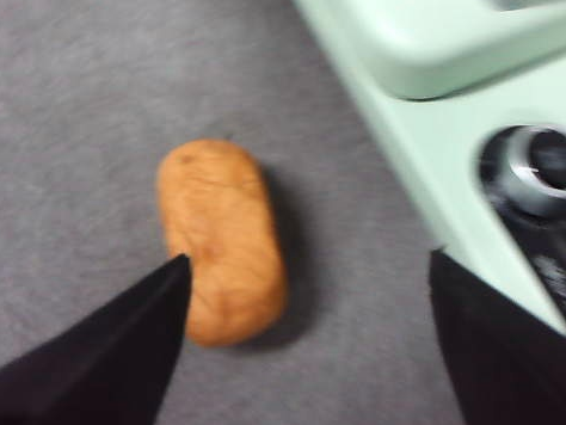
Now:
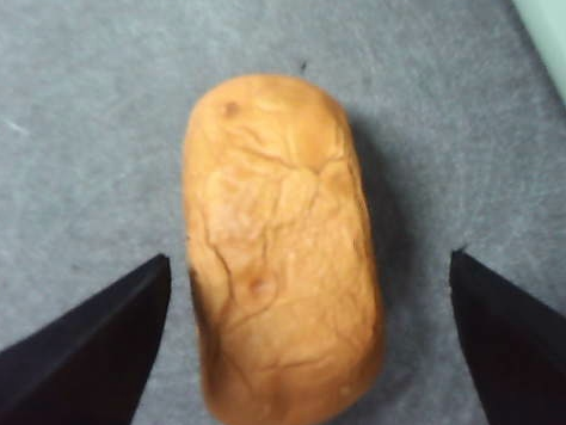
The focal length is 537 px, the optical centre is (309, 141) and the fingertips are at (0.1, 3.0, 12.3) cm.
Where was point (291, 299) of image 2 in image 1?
[229, 257]
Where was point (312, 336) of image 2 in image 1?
[242, 276]
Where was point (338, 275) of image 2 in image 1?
[255, 242]
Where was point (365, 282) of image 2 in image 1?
[272, 246]
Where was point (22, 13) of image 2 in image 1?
[32, 113]
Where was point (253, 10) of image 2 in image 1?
[194, 103]
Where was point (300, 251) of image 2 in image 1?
[232, 230]
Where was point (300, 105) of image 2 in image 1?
[228, 154]
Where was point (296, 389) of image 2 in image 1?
[235, 305]
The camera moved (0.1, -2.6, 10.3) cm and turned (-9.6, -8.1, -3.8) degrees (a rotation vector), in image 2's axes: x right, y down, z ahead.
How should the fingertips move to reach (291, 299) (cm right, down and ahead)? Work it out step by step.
Same point in image 1: (229, 257)
Lens distortion: small
With the camera's turn undone = (229, 257) rotated by (9.6, 8.1, 3.8) degrees = (302, 162)
Shift in y = 162 - 299 = -137 px
Pixels from centre = 162 - 141 = 21 px
Depth = (focal length · move down - pixels from centre · move ahead) / shift = (537 · (-2.6) - 21 · 10.3) / (-137) = (-1396.2 - 216.3) / (-137) = -1612.5 / (-137) = 11.8 cm
Right of the camera = (x - centre x) · depth / focal length = (291 - 309) · 11.8 / 537 = -0.4 cm
Down from the camera = (y - centre y) · depth / focal length = (299 - 141) · 11.8 / 537 = 3.5 cm
From the fingertips = (right, down, depth) - fingertips = (-0.4, 3.5, 11.8) - (0.1, 3.0, 12.3) = (-0.5, 0.5, -0.5) cm
If I closed now, would that point be between the fingertips? yes
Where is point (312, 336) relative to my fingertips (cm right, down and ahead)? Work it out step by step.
Same point in image 1: (242, 276)
Lens distortion: small
With the camera's turn undone = (242, 276) rotated by (9.6, 8.1, 3.8) degrees = (314, 181)
Shift in y = 181 - 336 = -155 px
Pixels from centre = 181 - 141 = 40 px
Depth = (focal length · move down - pixels from centre · move ahead) / shift = (537 · (-2.6) - 40 · 10.3) / (-155) = (-1396.2 - 412) / (-155) = -1808.2 / (-155) = 11.7 cm
Right of the camera = (x - centre x) · depth / focal length = (312 - 309) · 11.7 / 537 = 0.1 cm
Down from the camera = (y - centre y) · depth / focal length = (336 - 141) · 11.7 / 537 = 4.2 cm
From the fingertips = (right, down, depth) - fingertips = (0.1, 4.2, 11.7) - (0.1, 3.0, 12.3) = (0.0, 1.2, -0.6) cm
If I closed now, would that point be between the fingertips? yes
